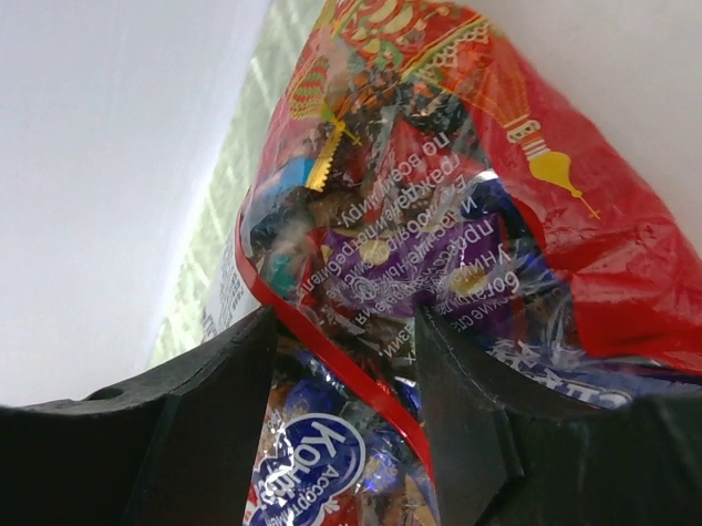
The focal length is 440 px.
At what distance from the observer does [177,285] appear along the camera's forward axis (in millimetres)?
548

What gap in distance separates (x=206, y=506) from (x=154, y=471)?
0.027 metres

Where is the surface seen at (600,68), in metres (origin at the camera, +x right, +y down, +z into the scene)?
(0.103, -0.080, 0.175)

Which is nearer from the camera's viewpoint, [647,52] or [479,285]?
[479,285]

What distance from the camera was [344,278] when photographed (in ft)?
0.448

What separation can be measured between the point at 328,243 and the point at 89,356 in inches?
23.28

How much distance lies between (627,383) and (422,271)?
2.57 inches

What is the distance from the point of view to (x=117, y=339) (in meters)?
0.605

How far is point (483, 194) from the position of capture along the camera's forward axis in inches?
4.80

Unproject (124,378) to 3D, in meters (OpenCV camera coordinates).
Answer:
(-0.360, 0.183, 0.695)

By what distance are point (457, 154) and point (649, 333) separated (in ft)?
0.239

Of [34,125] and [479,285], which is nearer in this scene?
[479,285]

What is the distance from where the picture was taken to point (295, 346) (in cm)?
14.3

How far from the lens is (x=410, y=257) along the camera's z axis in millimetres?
127

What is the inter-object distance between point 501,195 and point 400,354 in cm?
5.6

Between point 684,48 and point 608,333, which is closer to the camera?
point 608,333

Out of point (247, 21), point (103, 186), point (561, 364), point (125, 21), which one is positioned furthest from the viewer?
point (103, 186)

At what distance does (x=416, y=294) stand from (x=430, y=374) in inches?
1.06

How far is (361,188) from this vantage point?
0.136 m

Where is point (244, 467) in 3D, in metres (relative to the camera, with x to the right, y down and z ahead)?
(-0.026, 0.050, 0.108)

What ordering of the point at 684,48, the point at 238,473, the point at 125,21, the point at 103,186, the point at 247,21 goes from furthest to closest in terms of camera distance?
the point at 103,186
the point at 247,21
the point at 125,21
the point at 684,48
the point at 238,473

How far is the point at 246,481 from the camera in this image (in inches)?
4.35

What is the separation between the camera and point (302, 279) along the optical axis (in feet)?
0.462
